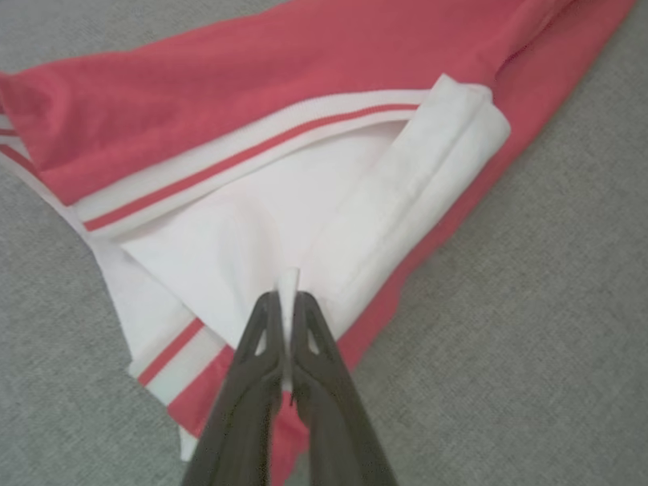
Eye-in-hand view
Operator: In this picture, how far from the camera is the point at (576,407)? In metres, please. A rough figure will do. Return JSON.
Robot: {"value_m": 0.14}
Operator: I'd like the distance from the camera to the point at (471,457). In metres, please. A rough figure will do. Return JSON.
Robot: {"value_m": 0.13}
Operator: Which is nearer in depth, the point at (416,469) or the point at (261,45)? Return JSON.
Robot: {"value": "point at (416,469)"}
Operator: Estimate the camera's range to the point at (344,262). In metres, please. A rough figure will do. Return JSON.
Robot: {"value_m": 0.12}
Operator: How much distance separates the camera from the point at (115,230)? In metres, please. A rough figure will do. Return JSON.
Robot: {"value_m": 0.13}
